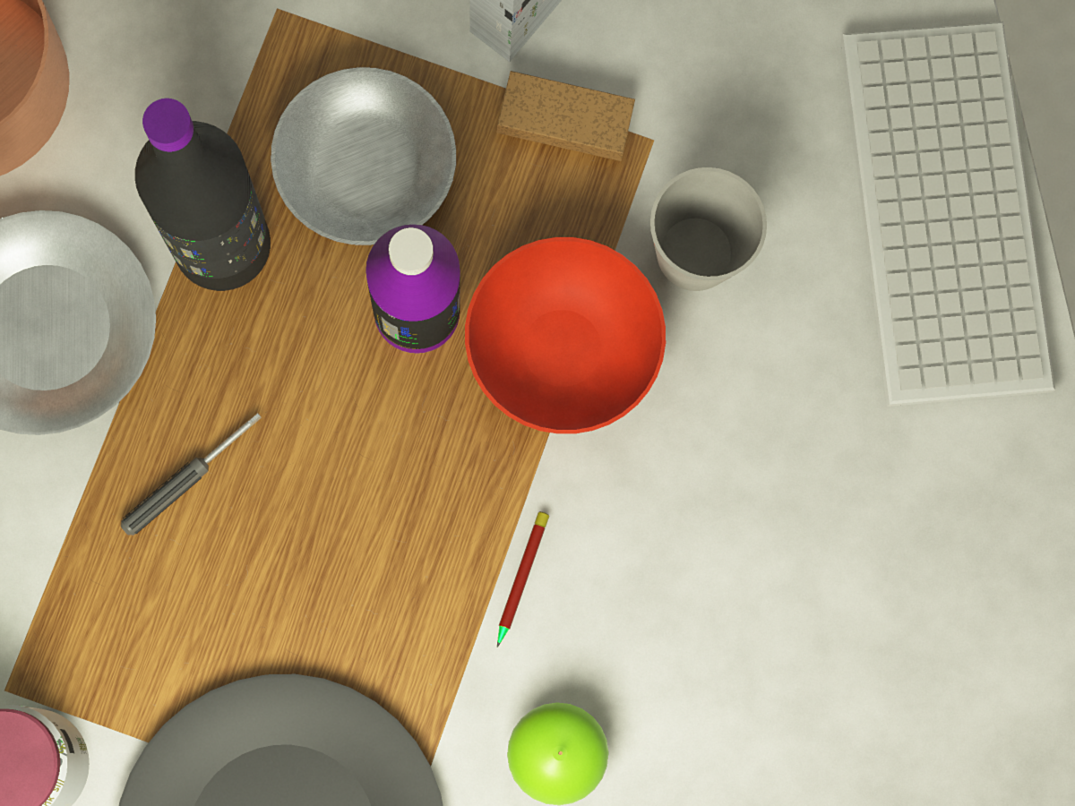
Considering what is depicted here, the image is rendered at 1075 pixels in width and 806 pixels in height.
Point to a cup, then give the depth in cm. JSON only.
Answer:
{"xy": [707, 227], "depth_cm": 159.4}

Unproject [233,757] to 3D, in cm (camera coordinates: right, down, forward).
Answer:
(-22.5, 26.2, 150.6)

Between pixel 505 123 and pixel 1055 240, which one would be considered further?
pixel 1055 240

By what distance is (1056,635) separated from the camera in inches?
61.02

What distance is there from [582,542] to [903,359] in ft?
0.934

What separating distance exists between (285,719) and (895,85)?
2.241 ft

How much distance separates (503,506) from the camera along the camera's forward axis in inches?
61.09

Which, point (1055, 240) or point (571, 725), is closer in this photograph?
point (571, 725)

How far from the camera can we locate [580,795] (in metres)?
1.467

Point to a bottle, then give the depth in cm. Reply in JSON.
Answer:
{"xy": [414, 287], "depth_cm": 141.9}

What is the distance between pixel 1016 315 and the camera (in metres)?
1.577

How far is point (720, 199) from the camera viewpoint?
5.100ft

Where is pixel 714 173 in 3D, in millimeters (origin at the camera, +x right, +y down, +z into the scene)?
(132, -172, 1518)

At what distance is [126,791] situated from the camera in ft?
4.878

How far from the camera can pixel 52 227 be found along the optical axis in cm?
156.0

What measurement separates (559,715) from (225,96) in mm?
553

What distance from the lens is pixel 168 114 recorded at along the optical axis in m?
1.286

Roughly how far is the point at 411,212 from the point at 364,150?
0.066 m
